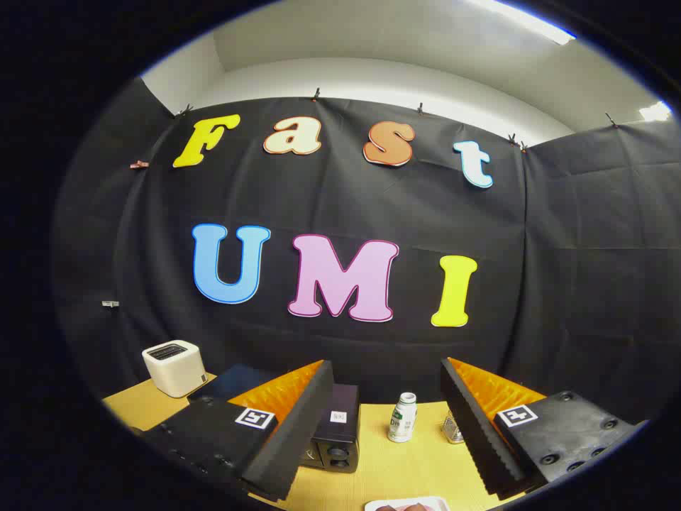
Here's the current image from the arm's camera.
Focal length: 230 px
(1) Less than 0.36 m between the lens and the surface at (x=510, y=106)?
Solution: no
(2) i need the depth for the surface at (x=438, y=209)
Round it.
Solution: about 0.80 m
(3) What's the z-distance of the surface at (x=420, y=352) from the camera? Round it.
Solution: about 0.74 m
